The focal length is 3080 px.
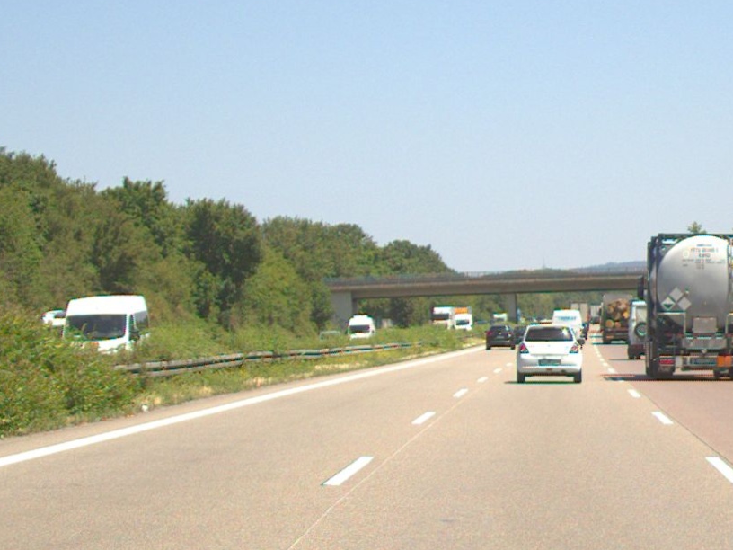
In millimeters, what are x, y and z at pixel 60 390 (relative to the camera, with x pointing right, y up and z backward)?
(-4402, -1654, -44760)

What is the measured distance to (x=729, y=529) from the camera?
22.1 meters

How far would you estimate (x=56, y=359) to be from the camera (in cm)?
4483

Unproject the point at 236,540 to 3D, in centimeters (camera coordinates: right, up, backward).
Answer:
(-88, -178, -2079)

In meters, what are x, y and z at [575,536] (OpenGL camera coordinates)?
(1.47, -1.83, -21.70)

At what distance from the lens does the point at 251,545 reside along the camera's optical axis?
20.7 metres

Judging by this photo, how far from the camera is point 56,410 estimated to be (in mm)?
42704

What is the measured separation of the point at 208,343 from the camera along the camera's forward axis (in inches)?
2668

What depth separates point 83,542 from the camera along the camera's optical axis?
20.7 meters

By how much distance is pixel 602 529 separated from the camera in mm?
22044

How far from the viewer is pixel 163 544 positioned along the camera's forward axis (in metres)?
20.7

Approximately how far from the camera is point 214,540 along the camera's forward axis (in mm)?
20778
